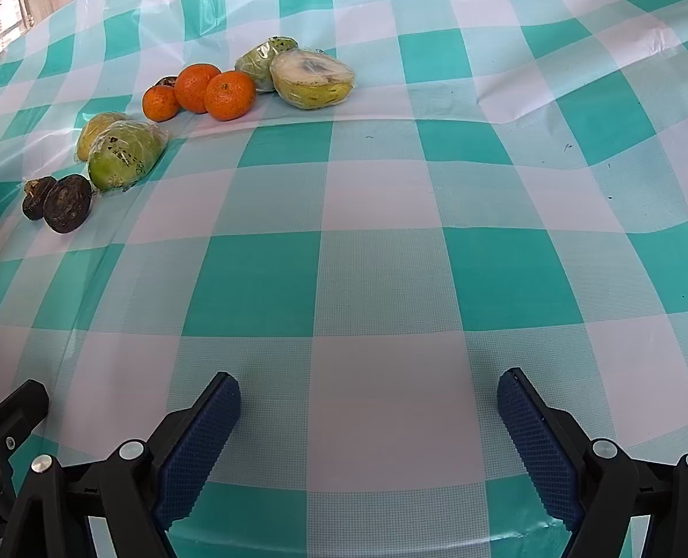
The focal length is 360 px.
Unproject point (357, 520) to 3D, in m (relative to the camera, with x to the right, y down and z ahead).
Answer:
(0.003, 0.074, 0.092)

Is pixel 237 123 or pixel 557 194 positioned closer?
pixel 557 194

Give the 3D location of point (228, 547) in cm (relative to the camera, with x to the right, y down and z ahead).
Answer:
(-3.9, 8.6, 8.7)

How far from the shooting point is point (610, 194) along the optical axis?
0.566 feet

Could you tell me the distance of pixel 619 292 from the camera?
0.436 ft

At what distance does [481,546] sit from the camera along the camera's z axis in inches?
3.19

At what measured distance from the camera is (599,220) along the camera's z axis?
0.162 m

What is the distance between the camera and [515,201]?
173 mm

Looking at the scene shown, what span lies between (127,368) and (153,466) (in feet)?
0.261

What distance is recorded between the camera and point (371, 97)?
0.830ft

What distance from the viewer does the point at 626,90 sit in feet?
0.493

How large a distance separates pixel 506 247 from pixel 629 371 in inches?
3.20

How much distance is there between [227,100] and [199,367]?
201 mm

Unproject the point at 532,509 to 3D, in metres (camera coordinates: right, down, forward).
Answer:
(0.059, 0.075, 0.085)

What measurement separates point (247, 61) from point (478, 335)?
0.260 meters

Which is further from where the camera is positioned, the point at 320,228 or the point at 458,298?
the point at 320,228

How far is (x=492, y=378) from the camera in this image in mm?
117

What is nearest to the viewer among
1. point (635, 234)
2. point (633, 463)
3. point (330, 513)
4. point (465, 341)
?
point (633, 463)

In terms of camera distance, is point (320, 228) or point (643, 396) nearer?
point (643, 396)

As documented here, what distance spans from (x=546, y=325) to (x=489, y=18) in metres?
0.283

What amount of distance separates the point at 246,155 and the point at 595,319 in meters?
0.216

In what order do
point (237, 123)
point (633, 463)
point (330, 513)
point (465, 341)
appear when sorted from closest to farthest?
point (633, 463)
point (330, 513)
point (465, 341)
point (237, 123)

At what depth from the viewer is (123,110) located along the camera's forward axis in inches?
11.47
